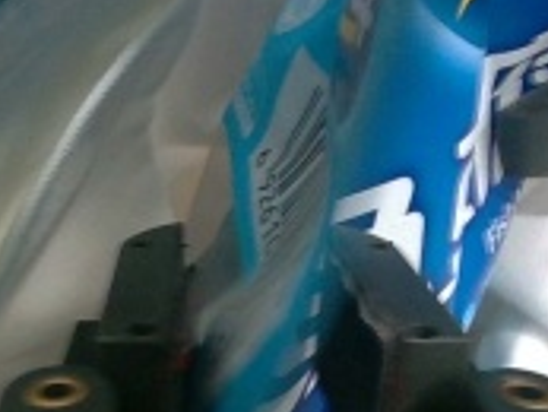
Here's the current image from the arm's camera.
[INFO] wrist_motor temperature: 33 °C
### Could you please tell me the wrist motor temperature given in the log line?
The log line gives a wrist motor temperature of 33 °C.

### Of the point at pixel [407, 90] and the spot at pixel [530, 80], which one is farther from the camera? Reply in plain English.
The spot at pixel [530, 80] is the farther one.

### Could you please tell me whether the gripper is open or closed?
It is open.

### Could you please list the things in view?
A shiny blue package with white lettering, a light blue surface with a barcode, pale or clear plastic-looking material, and dark gripper fingers are in view.

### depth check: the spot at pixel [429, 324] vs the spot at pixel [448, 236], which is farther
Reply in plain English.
That's the spot at pixel [448, 236].

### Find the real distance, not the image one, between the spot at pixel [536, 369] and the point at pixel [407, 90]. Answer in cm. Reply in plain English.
Straight line: 16.0 cm.

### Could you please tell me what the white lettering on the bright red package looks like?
The package is blue, not red; its white lettering is large and bold.

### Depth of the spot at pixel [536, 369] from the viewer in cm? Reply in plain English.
21.8 cm from the camera.

